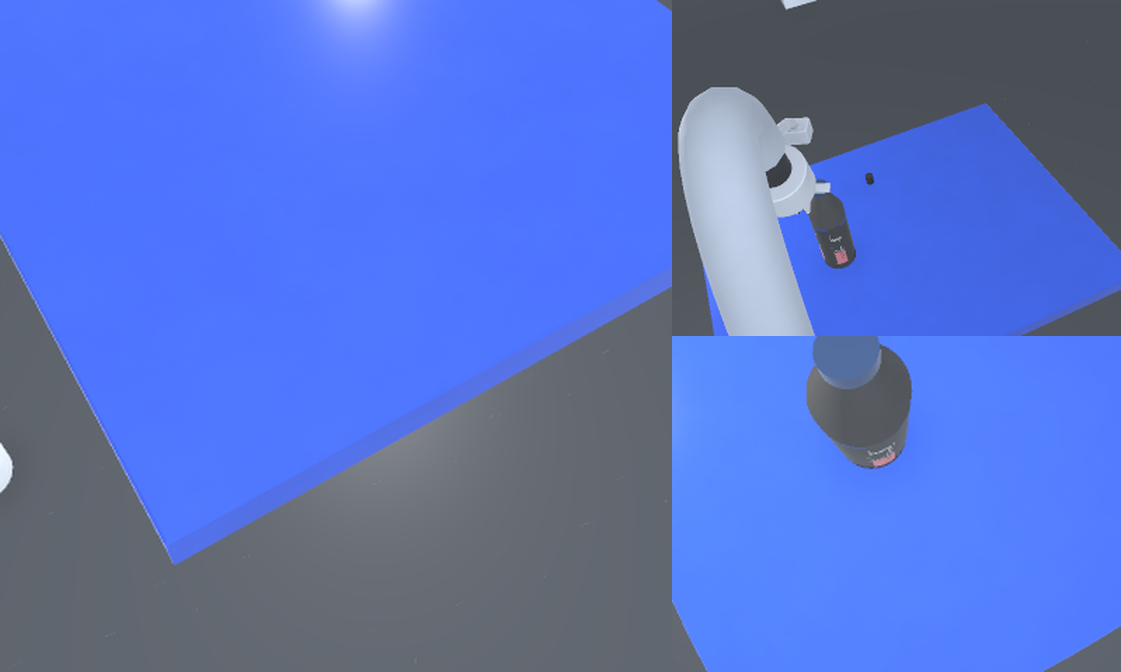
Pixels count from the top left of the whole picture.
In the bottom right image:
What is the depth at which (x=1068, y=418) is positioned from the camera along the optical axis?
0.367 m

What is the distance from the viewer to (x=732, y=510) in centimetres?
36.6

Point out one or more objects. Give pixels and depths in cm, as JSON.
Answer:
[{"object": "bottle", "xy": [865, 404], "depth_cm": 20.2}]

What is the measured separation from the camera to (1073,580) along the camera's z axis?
36.3cm

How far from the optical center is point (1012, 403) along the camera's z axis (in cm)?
36.8

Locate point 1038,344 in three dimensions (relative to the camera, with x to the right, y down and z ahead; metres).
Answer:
(0.141, -0.159, 0.369)

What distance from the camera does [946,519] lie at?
365 millimetres

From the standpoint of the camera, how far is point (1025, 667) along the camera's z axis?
36.1 centimetres

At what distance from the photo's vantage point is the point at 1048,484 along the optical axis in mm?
366

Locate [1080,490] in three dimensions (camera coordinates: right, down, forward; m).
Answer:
(0.176, -0.014, 0.366)

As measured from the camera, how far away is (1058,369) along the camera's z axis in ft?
1.210
